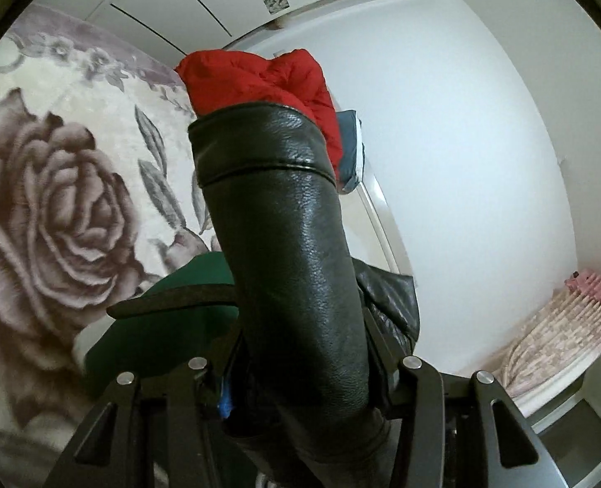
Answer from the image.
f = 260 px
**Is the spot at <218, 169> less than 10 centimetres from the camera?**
Yes

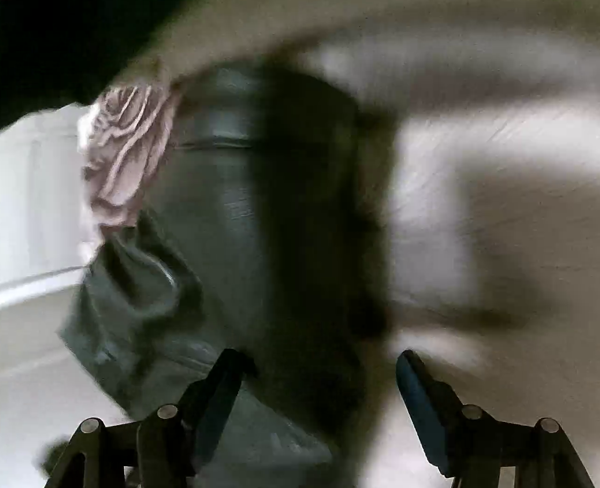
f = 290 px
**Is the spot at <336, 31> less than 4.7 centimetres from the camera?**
No

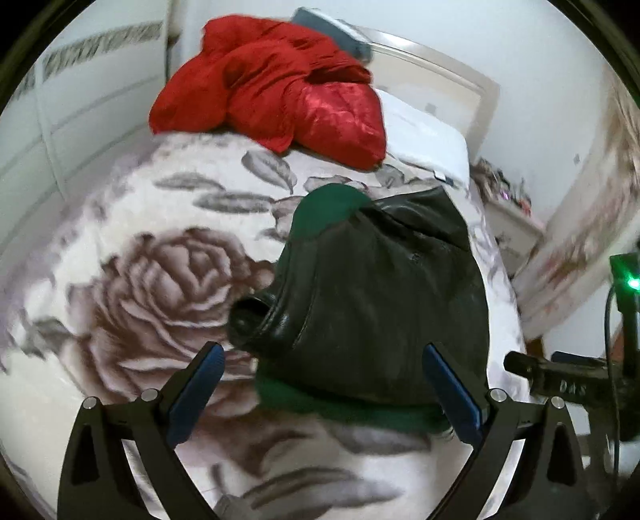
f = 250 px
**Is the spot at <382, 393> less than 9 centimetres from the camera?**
No

